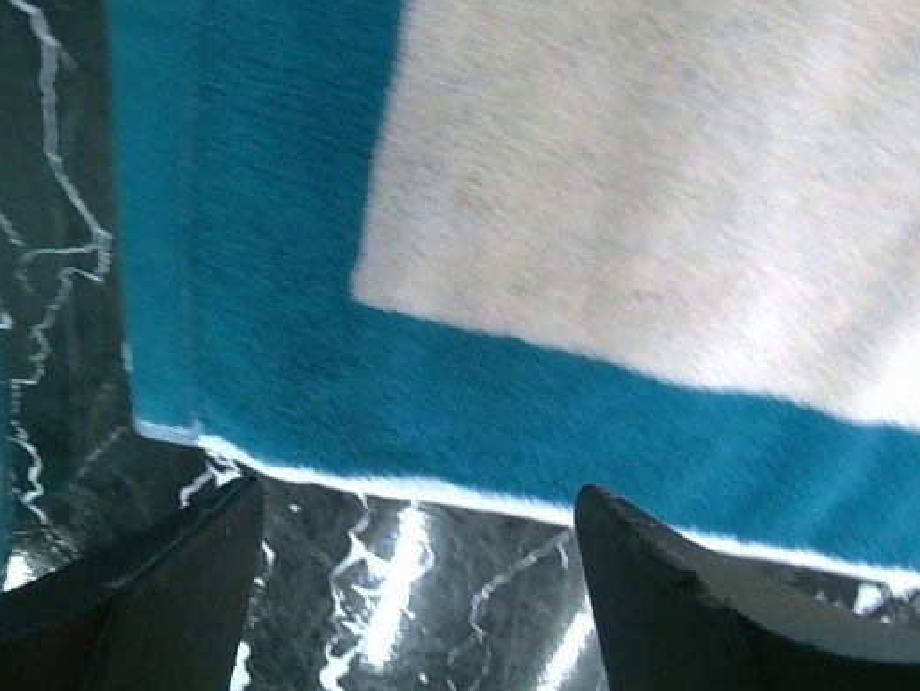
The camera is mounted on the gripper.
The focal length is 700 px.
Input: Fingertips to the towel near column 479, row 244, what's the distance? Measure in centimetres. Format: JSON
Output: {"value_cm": 5.9}
